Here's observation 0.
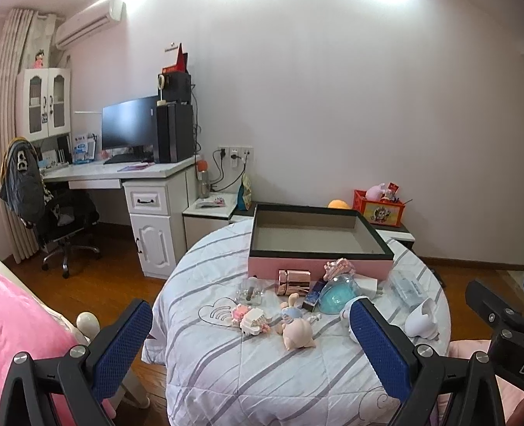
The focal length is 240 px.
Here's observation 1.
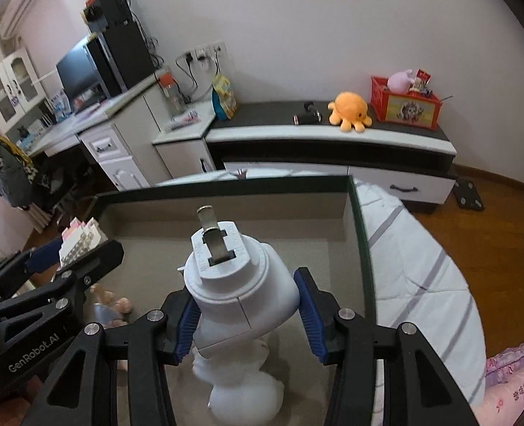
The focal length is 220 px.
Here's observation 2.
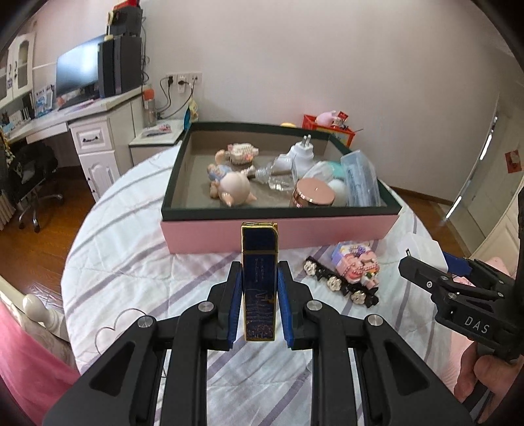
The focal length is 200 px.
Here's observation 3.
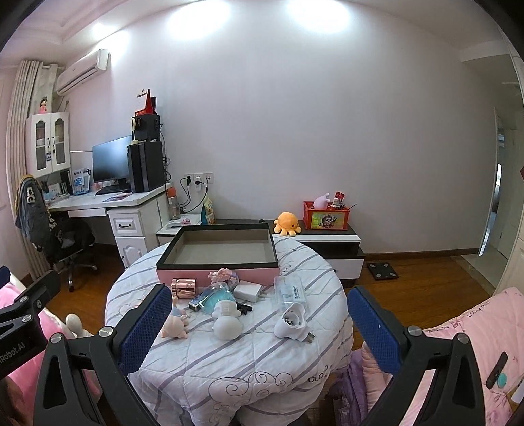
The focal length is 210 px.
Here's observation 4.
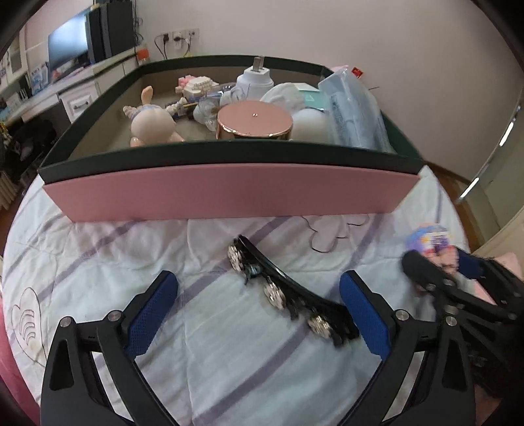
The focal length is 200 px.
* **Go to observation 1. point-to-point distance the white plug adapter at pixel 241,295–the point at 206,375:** 0.06 metres
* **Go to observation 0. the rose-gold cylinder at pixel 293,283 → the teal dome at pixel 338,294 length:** 0.08 metres
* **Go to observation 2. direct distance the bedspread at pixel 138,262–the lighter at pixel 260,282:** 0.14 metres
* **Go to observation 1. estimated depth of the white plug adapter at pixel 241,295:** 0.08 metres
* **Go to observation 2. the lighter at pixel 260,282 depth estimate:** 0.11 metres
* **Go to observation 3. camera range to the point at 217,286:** 0.41 metres
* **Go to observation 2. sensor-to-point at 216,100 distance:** 1.19 metres
